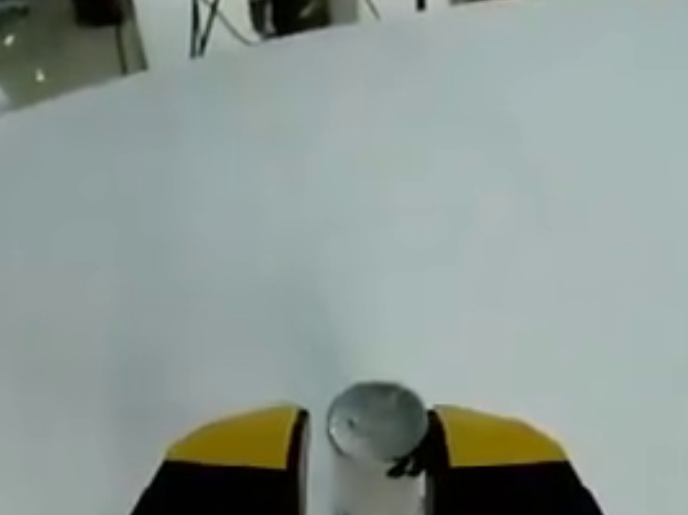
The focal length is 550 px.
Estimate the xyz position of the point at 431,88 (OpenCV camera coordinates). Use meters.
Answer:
(0.057, -0.107, 0.335)

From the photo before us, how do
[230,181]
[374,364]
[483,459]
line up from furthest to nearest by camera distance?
[230,181] → [374,364] → [483,459]

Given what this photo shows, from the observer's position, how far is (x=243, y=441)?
9.7 cm

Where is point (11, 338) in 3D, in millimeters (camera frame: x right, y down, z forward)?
(-141, 40, 202)

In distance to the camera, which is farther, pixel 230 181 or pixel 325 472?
pixel 230 181

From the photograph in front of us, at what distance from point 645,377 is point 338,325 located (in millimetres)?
115

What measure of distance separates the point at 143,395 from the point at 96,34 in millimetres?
3100

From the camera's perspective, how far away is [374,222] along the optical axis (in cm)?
24.5

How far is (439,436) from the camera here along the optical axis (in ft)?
0.34

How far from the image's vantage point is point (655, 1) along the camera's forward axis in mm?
461

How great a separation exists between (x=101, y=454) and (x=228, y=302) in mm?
79

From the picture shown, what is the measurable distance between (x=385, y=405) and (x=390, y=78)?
286 millimetres

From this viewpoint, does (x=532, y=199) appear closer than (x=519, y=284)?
No

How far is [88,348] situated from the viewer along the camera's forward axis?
7.81 inches

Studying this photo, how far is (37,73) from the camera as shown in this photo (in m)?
2.33

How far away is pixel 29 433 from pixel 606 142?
0.31m

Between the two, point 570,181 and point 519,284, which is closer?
point 519,284

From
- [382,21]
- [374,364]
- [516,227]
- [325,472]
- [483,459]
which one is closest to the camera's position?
[483,459]

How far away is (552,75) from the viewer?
34.1 cm

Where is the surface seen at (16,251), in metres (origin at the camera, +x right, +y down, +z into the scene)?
(-0.166, 0.003, 0.243)

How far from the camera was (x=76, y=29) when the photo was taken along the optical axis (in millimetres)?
2787

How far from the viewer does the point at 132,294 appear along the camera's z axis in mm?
220

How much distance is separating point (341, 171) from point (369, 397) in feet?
0.59
